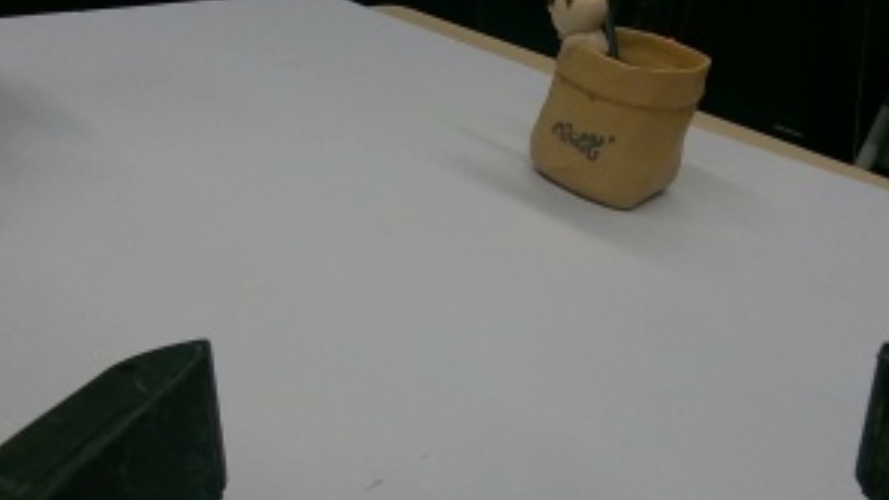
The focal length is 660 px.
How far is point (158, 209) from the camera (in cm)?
31.3
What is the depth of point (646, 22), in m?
1.94
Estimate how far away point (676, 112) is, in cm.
33.1
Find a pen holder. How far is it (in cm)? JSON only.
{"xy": [607, 134], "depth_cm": 33.6}
